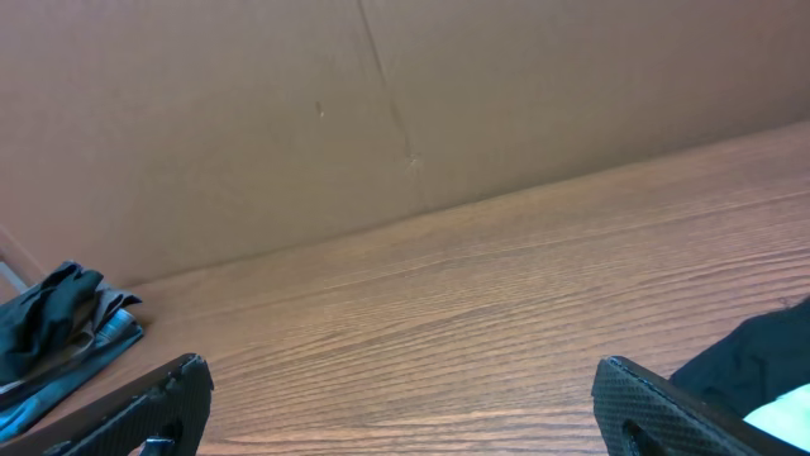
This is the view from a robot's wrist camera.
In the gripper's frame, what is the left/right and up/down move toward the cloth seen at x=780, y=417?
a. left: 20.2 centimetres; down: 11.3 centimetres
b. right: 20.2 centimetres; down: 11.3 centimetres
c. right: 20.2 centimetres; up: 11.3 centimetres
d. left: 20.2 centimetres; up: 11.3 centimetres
b
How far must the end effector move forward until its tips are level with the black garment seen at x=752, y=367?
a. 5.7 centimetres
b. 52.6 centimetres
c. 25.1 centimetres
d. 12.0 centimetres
d
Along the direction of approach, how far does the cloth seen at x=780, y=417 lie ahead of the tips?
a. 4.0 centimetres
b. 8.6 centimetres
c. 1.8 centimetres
b
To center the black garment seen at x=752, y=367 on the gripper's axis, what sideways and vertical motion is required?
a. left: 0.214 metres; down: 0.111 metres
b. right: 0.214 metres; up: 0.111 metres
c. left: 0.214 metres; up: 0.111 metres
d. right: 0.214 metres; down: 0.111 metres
d
